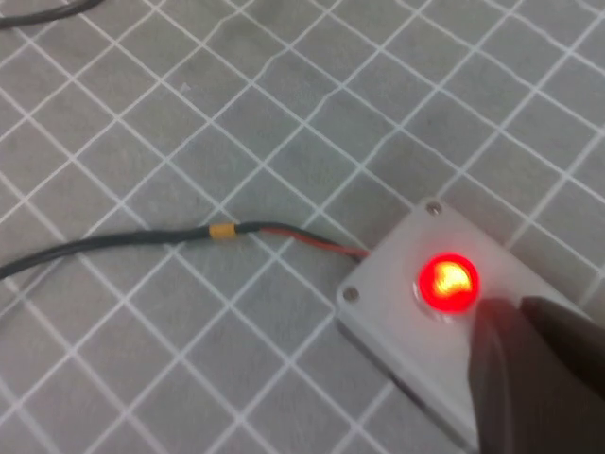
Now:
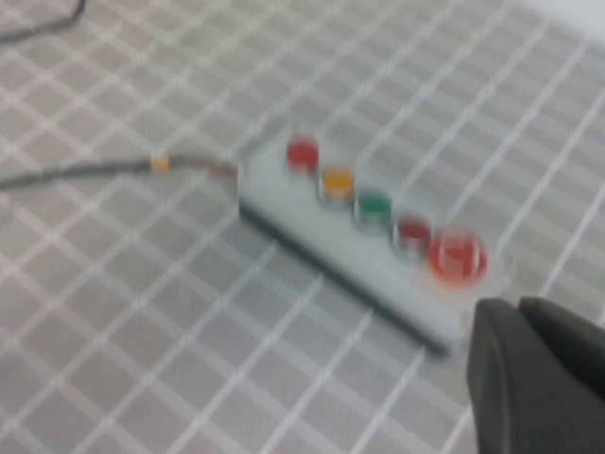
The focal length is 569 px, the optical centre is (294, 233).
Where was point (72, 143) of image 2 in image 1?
[103, 191]
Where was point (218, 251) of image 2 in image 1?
[304, 382]
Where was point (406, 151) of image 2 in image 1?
[599, 212]
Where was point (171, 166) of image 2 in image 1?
[239, 232]
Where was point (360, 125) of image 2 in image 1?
[525, 163]
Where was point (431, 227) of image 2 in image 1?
out of view
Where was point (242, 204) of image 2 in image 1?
[342, 324]
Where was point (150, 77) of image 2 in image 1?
[213, 80]
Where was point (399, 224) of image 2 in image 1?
out of view
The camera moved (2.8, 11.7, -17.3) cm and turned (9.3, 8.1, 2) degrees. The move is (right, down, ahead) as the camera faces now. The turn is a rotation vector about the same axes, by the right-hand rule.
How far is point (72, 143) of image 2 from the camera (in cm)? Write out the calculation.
In image 1: (103, 191)
Lens distortion: small
Without the rotation = (103, 191) rotated by (-9.3, -8.1, -2) degrees = (8, 293)
Parallax in y = 293 - 143 = 150 px
Pixels from centre = 293 - 233 = 60 px
Depth = (focal length * move down - pixels from centre * move ahead) / parallax = (569 * 11.7 - 60 * (-17.3)) / 150 = (6657.3 - (-1038)) / 150 = 7695.3 / 150 = 51.3 cm
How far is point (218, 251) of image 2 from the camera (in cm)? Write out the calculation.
In image 1: (304, 382)
Lens distortion: small
Without the rotation = (304, 382) rotated by (-9.3, -8.1, -2) degrees = (228, 489)
Parallax in y = 489 - 251 = 238 px
Pixels from centre = 489 - 233 = 256 px
Depth = (focal length * move down - pixels from centre * move ahead) / parallax = (569 * 11.7 - 256 * (-17.3)) / 238 = (6657.3 - (-4428.8)) / 238 = 11086.1 / 238 = 46.6 cm
